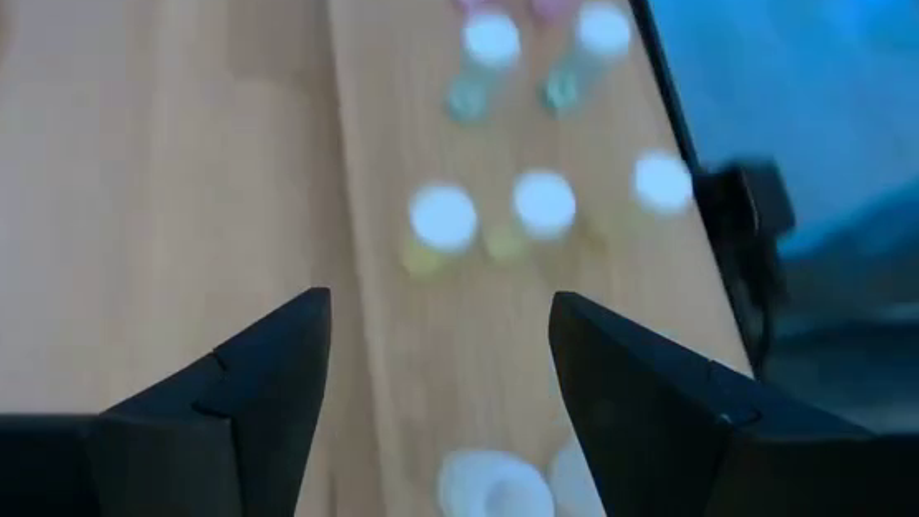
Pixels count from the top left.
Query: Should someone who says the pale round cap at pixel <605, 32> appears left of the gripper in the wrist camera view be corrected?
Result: yes
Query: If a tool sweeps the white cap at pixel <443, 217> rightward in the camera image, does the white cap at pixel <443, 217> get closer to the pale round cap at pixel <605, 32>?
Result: yes
